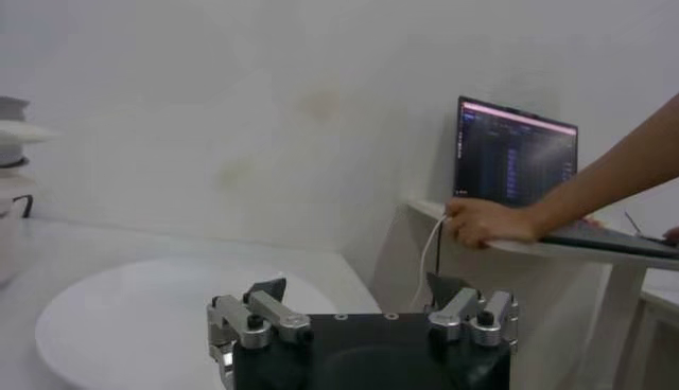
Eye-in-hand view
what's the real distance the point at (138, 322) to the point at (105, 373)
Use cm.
About 9.2 cm.
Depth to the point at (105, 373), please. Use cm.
It's 29.7 cm away.
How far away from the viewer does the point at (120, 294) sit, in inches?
Close to 16.8 in.
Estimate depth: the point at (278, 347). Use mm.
I'd say 143 mm.
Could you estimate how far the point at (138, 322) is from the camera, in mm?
385 mm.
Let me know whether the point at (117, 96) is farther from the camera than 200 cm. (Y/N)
N
